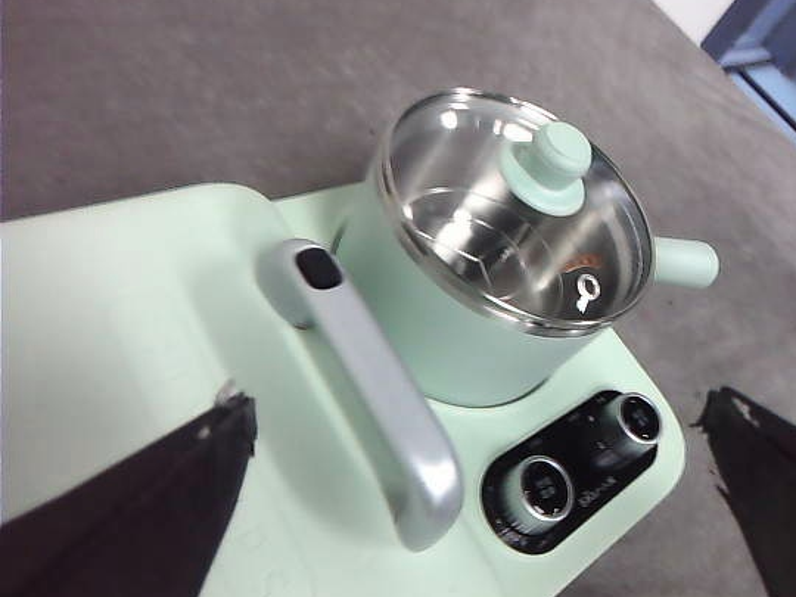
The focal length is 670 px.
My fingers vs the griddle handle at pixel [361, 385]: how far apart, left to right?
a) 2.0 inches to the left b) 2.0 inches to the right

a

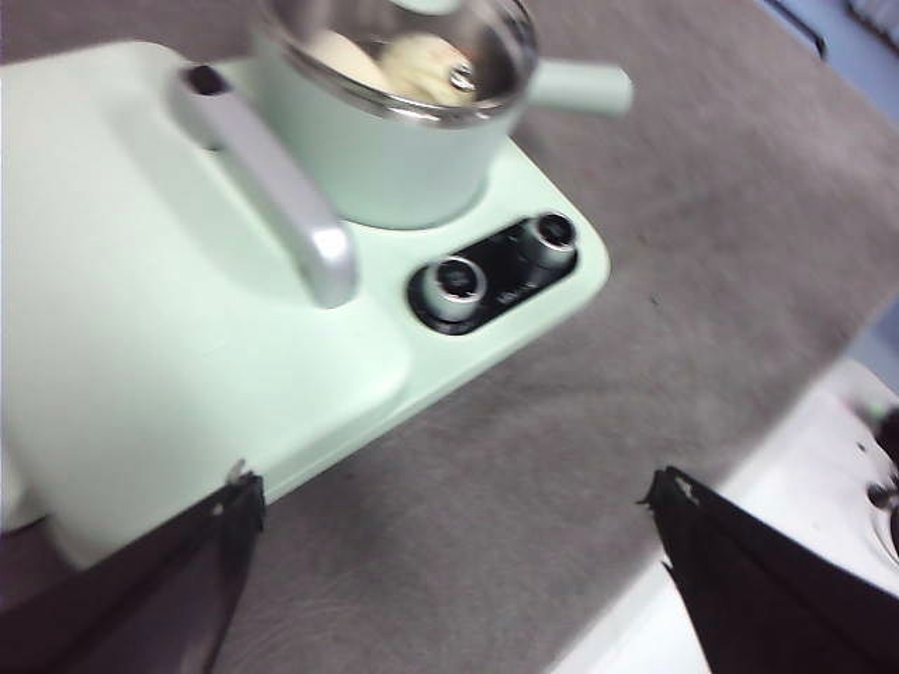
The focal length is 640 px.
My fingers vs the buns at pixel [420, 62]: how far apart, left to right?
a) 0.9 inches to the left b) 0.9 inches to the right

a

